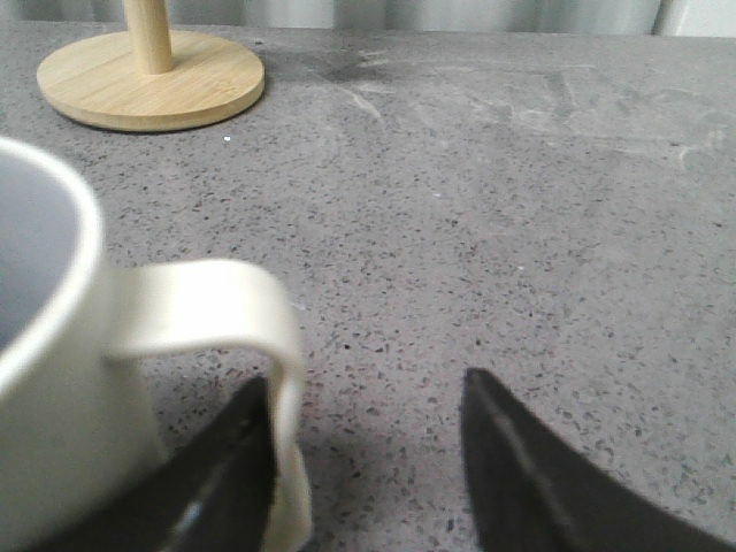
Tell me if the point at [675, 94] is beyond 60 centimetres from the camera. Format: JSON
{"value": false}
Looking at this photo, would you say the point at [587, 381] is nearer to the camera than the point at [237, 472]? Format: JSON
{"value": false}
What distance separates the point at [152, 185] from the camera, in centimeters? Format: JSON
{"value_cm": 26.1}
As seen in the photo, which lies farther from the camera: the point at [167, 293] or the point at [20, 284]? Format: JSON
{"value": "point at [20, 284]"}
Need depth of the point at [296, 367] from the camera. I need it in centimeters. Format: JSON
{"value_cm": 8.4}
